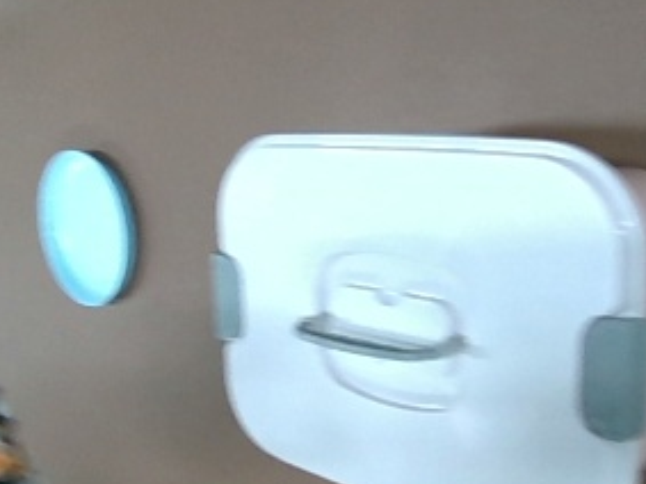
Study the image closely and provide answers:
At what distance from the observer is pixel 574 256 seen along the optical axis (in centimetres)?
45.1

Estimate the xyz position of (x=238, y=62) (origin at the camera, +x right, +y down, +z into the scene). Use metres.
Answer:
(-0.078, -0.168, 0.858)

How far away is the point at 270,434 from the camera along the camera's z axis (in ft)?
2.115

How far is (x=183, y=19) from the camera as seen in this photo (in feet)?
2.986

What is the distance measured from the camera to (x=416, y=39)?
0.702 meters

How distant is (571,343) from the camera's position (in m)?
0.457

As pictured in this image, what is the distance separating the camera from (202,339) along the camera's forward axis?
963 millimetres

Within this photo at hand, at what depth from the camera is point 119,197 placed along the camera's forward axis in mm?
1017

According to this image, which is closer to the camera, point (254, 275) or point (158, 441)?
point (254, 275)

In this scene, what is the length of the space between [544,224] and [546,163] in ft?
0.106

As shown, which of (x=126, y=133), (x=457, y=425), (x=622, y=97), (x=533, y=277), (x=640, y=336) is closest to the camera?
(x=640, y=336)

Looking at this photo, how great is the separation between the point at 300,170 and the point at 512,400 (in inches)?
8.20

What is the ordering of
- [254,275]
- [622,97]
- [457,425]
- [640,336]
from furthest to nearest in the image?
1. [254,275]
2. [622,97]
3. [457,425]
4. [640,336]

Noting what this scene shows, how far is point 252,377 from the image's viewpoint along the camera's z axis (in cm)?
64.8

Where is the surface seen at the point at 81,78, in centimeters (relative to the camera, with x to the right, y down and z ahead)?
(-27.9, -18.8, 106.3)

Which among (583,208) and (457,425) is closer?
(583,208)

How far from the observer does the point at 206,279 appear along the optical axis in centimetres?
94.2

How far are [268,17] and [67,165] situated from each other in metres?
0.377

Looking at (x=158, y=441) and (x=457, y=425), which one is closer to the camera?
(x=457, y=425)

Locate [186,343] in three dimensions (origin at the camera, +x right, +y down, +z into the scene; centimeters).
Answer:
(-15.0, 11.3, 98.6)

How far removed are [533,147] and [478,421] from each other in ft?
0.532

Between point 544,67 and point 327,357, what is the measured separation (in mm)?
255

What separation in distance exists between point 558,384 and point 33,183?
0.886 m
